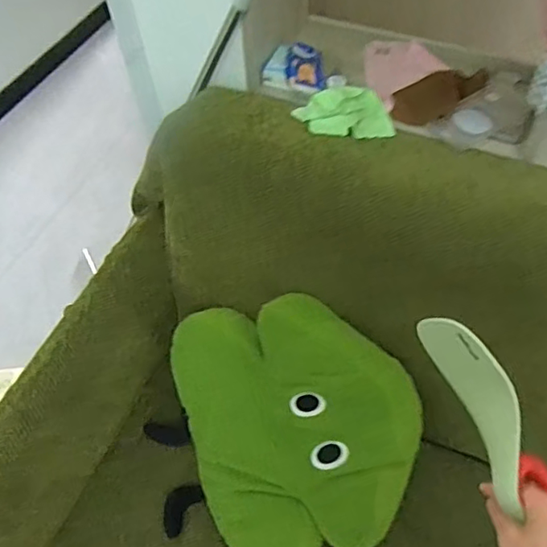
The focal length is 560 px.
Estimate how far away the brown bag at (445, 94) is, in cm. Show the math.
Edge pixels: (392, 118), (486, 71)
True size ≈ 15.4 cm
Size in pixels = √((486 − 392)² + (118 − 71)²) = 105 px
Distance from the camera = focal length × true size ÷ size in pixels = 560 × 15.4 ÷ 105 = 82.1 cm
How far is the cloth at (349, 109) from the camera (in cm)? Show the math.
Edge pixels: (291, 112), (394, 125)
True size ≈ 15.0 cm
Size in pixels = √((394 − 291)² + (125 − 112)²) = 104 px
Distance from the camera = focal length × true size ÷ size in pixels = 560 × 15.0 ÷ 104 = 80.8 cm
